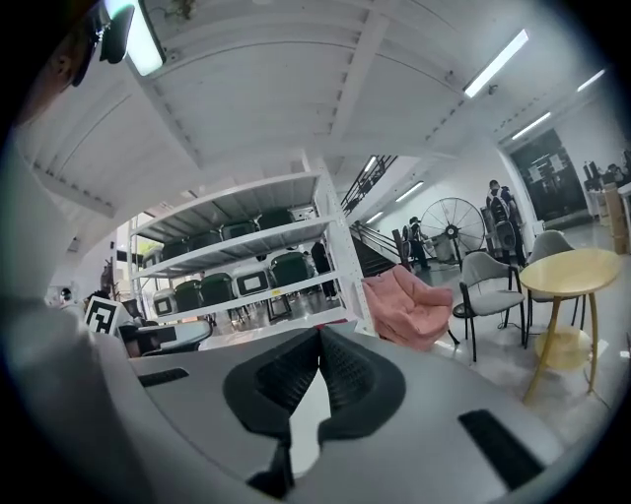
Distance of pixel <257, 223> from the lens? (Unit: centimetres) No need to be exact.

122

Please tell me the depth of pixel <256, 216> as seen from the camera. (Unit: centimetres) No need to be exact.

172

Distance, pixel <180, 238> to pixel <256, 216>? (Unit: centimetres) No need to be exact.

87

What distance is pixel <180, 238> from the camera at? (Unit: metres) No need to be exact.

1.15

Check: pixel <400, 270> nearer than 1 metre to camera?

no

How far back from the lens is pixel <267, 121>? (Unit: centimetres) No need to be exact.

150

